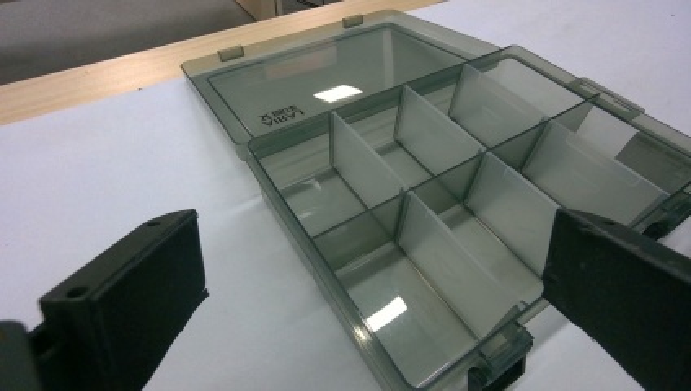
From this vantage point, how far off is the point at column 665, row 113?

10.6 inches

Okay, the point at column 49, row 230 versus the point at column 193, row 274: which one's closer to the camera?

the point at column 193, row 274

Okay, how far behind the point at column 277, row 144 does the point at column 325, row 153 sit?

1.6 inches

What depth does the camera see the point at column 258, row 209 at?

7.9 inches

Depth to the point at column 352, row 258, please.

6.9 inches

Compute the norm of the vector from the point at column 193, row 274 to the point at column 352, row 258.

3.9 inches

